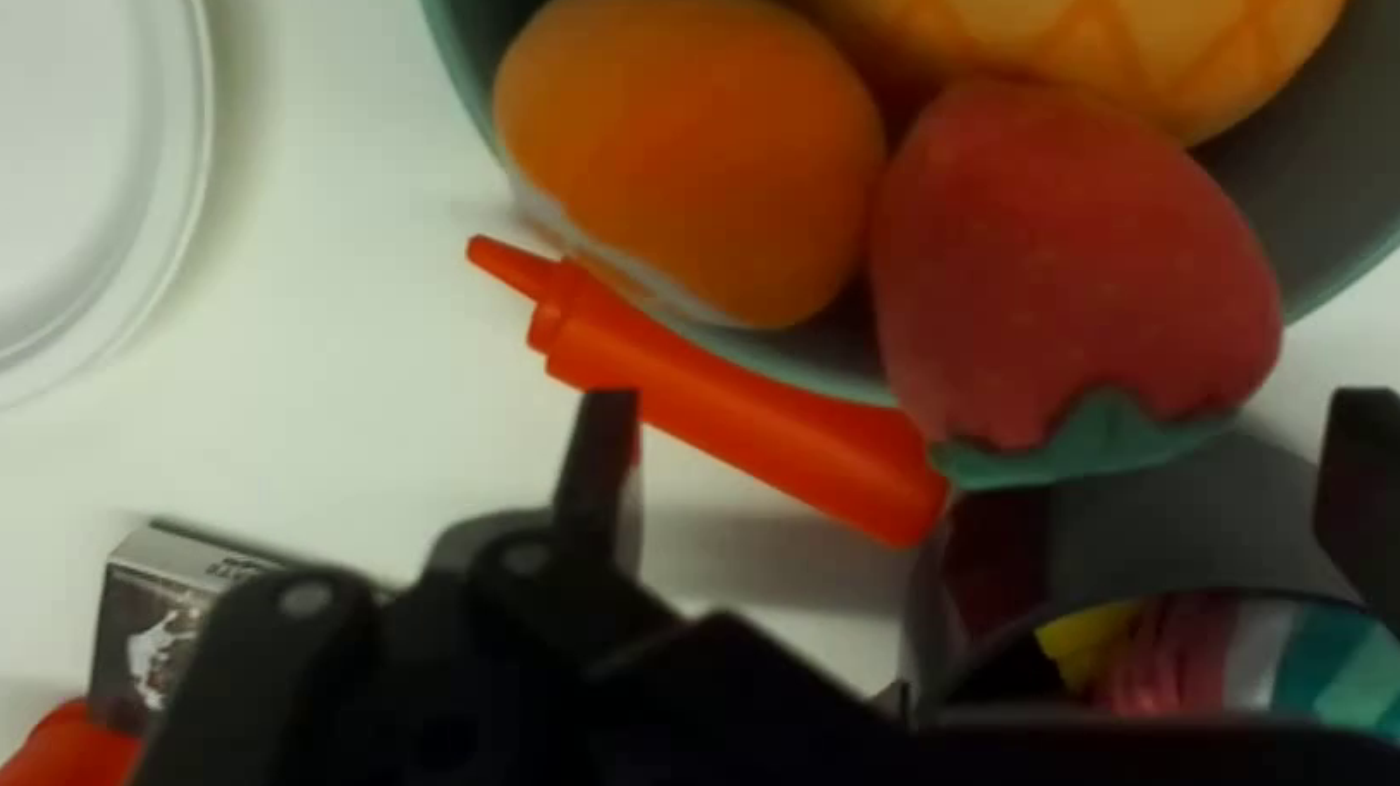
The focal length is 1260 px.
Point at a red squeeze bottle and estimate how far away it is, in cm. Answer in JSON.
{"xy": [829, 448], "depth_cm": 26.0}
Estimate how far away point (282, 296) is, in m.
0.30
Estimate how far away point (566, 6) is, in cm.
17.5
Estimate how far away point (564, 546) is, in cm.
11.8
